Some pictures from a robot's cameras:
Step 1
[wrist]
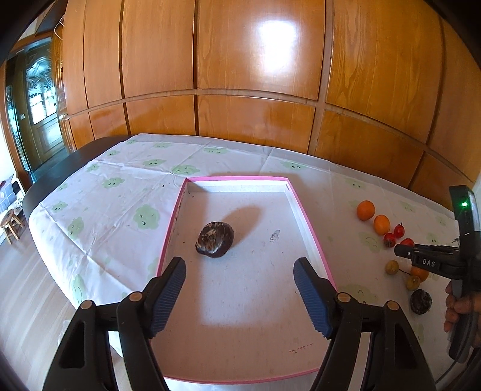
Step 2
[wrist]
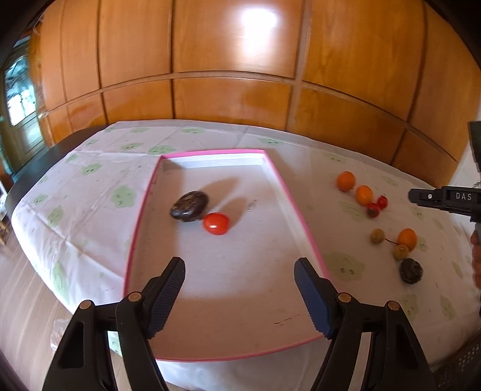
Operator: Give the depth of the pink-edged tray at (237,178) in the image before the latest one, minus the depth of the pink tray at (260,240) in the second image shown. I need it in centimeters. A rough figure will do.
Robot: 11 cm
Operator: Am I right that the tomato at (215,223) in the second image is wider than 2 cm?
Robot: yep
